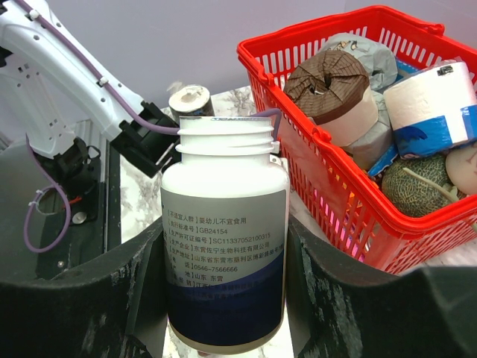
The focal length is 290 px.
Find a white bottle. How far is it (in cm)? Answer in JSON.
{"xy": [226, 195], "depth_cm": 9.2}
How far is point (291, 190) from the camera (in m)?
0.601
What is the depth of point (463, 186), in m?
0.415
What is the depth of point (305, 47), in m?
0.581
